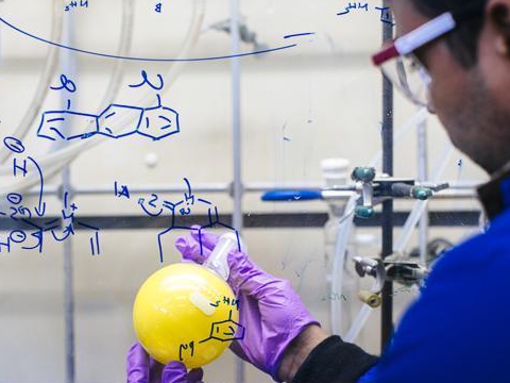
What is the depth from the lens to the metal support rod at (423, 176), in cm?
152.1
